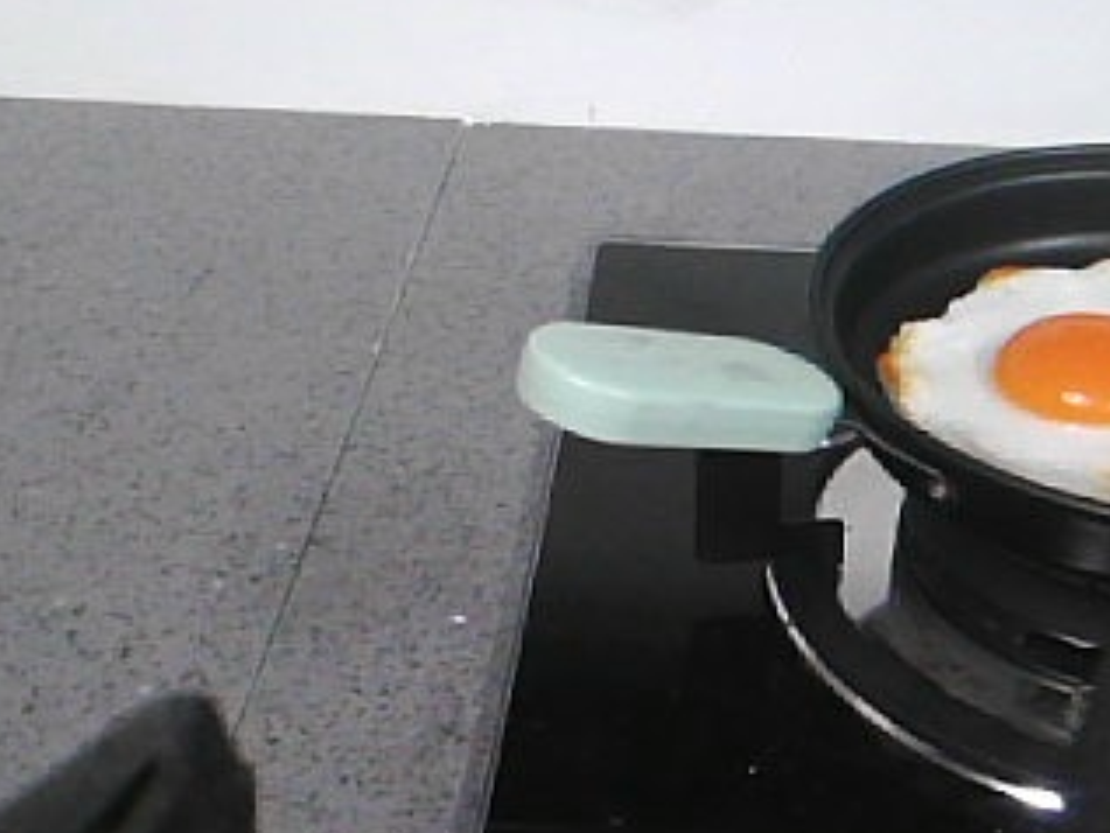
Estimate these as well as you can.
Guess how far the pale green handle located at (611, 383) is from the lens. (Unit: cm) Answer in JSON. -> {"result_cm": 29.9}
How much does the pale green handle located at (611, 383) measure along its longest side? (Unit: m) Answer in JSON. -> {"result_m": 0.062}
